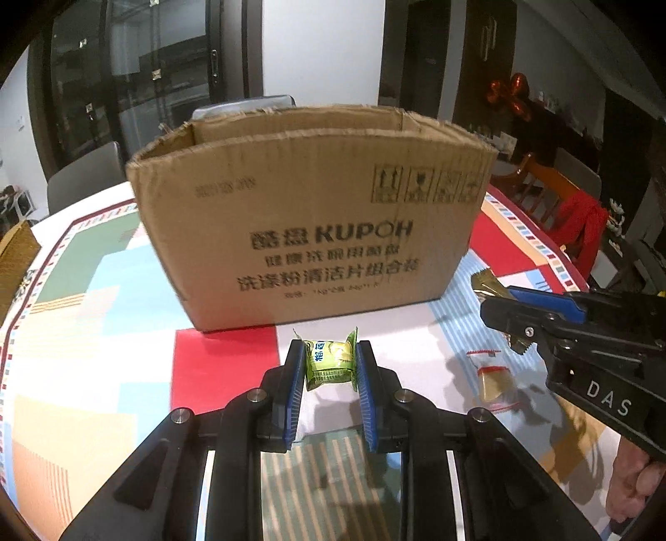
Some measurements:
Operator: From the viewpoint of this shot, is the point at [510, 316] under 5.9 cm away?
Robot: nope
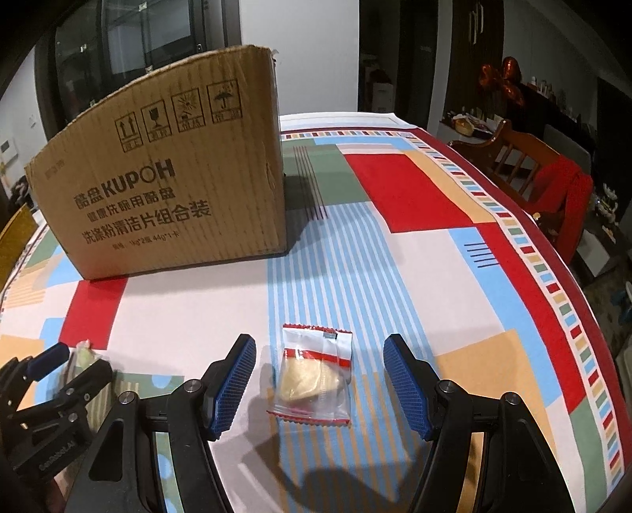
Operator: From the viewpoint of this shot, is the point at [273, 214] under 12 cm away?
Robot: nope
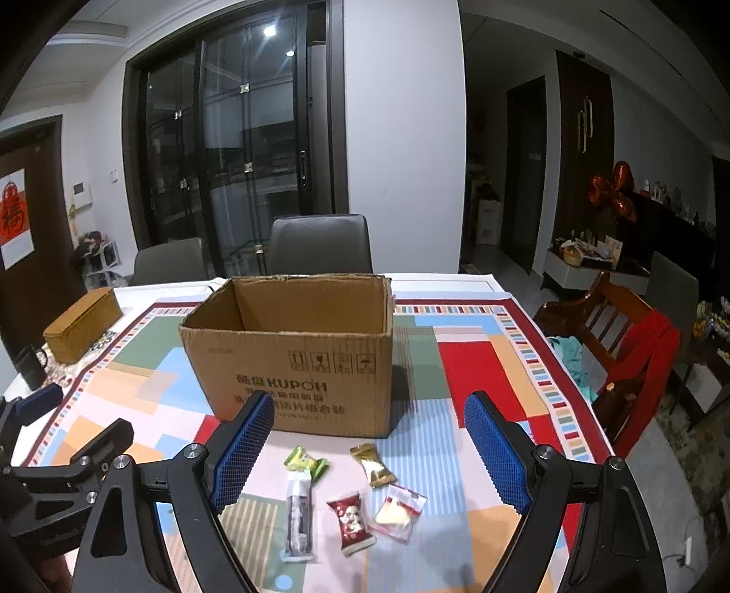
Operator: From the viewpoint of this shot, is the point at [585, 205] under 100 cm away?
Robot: nope
